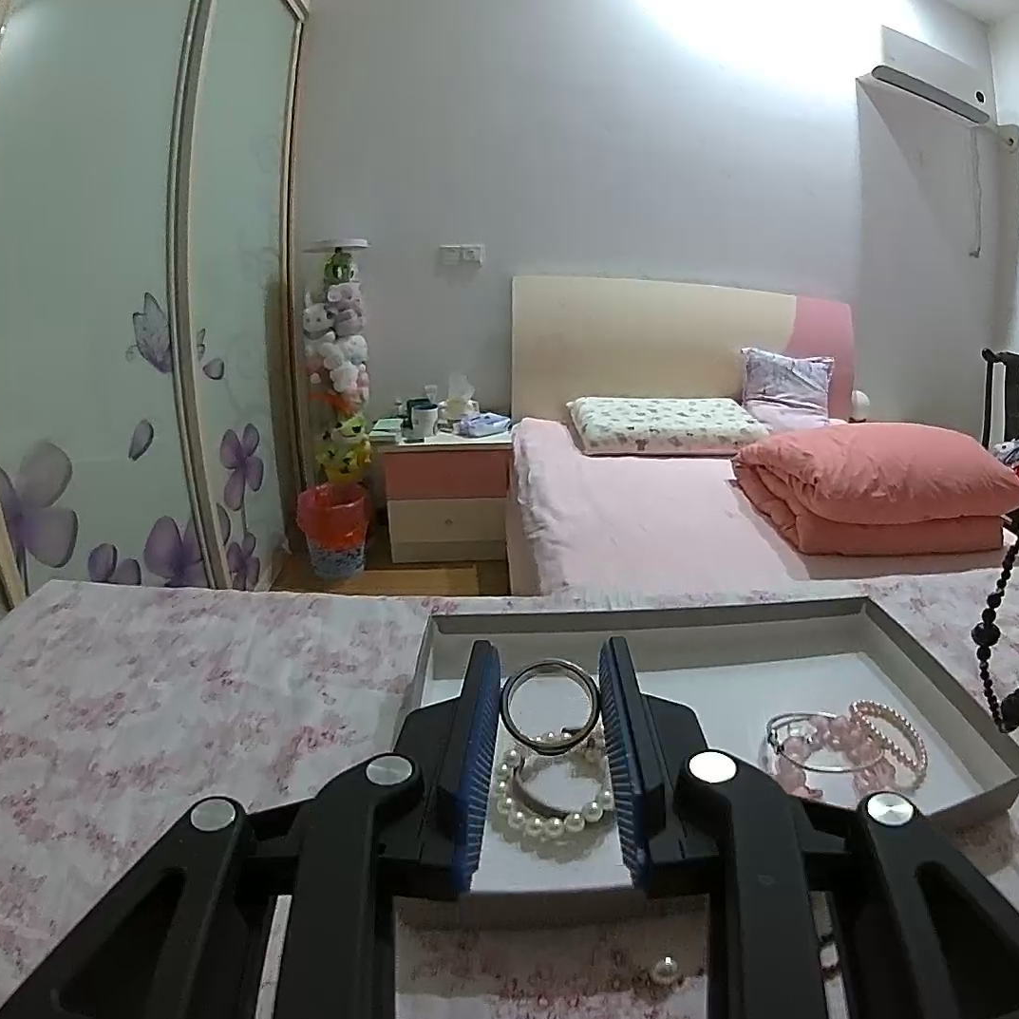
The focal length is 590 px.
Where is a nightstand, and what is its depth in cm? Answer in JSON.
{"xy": [448, 482], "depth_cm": 201.1}
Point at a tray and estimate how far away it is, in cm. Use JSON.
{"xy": [744, 667], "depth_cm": 37.3}
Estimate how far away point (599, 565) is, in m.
1.19
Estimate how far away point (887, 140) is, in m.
2.01
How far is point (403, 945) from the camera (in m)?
0.18
